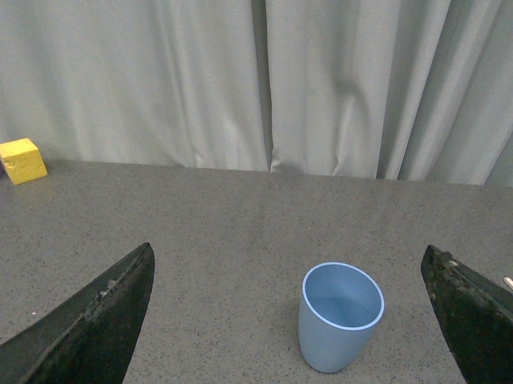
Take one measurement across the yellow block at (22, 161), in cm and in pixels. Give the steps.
Actual size ≈ 8.4 cm
Edges: (16, 140), (28, 180)
Apparent size = √((28 − 16)² + (180 − 140)²) = 42 px
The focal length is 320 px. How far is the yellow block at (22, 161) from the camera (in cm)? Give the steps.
Depth = focal length × actual size ÷ apparent size = 320 × 8.4 ÷ 42 = 64.0 cm
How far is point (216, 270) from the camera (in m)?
0.453
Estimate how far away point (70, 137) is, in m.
0.668
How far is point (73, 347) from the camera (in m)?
0.062
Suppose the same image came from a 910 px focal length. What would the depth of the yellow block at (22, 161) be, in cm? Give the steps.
Depth = focal length × actual size ÷ apparent size = 910 × 8.4 ÷ 42 = 182.0 cm
